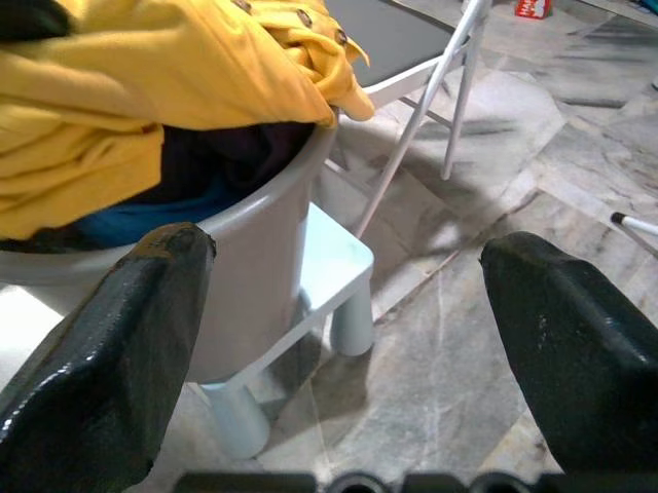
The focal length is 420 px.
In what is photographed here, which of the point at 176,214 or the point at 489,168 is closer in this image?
the point at 176,214

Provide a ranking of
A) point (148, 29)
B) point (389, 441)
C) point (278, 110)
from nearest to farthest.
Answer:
point (148, 29)
point (278, 110)
point (389, 441)

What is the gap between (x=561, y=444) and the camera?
0.072 meters

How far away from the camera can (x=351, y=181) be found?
3.654 ft

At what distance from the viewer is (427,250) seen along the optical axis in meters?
0.991

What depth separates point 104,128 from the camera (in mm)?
224

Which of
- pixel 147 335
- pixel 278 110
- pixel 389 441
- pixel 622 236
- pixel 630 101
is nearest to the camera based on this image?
pixel 147 335

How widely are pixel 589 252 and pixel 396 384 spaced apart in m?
0.600

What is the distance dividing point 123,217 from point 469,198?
3.235 feet

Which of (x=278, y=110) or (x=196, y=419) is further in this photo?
(x=196, y=419)

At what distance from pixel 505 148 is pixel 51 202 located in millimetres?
1230

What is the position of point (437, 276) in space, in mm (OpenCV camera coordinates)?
(247, 77, 950)

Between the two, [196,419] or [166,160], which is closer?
[166,160]

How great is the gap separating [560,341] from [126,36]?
217mm

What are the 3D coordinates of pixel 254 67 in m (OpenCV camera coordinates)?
(-0.042, -0.099, 0.235)

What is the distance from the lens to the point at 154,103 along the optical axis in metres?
0.222

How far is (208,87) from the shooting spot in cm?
22.9

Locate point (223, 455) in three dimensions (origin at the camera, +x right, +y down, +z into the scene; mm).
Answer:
(-182, 368, 722)

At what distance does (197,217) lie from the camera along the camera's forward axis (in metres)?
0.271

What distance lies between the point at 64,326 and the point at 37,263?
18.7 cm

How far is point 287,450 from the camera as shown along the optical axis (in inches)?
28.74

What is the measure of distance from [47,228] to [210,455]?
24.14 inches

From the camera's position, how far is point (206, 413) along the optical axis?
76.2cm
